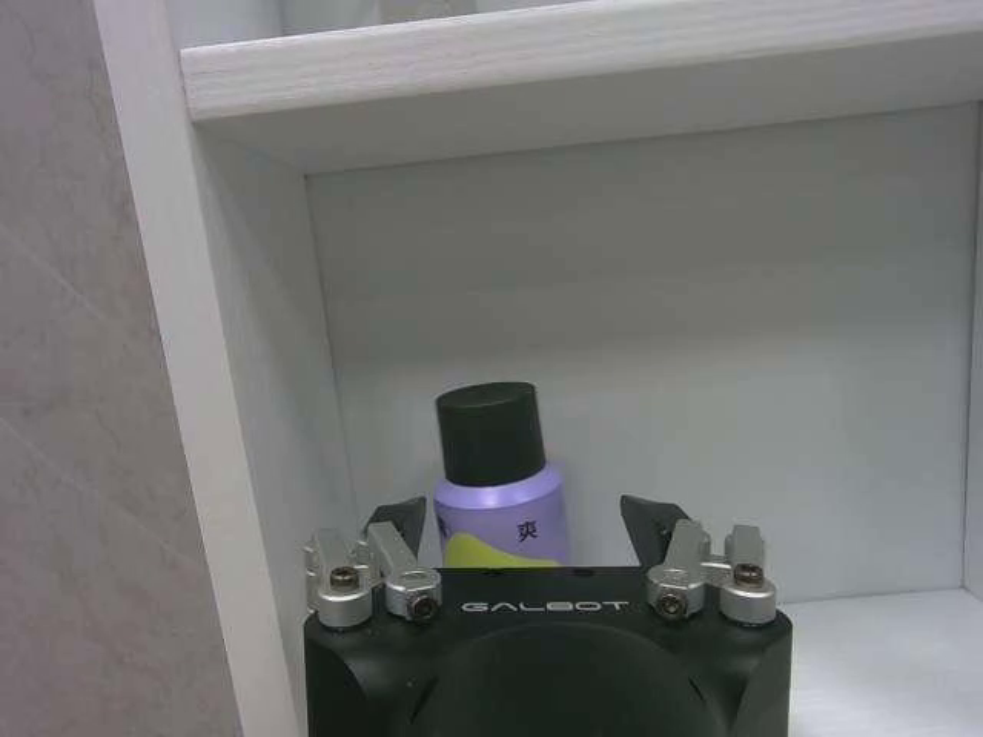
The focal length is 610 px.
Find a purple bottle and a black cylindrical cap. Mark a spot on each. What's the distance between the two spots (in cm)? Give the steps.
Purple bottle: at (499, 498), depth ≈ 19.1 cm
Black cylindrical cap: at (489, 421), depth ≈ 19.1 cm
Difference in the image plane ≈ 2.5 cm
Depth difference = 19.1 - 19.1 = 0.0 cm
Straight-line distance = √(difference in the image plane² + depth difference²) = √(2.5² + 0.0²) = 2.5 cm
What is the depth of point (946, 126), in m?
0.232
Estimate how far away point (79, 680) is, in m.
0.294
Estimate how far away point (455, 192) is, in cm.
24.3
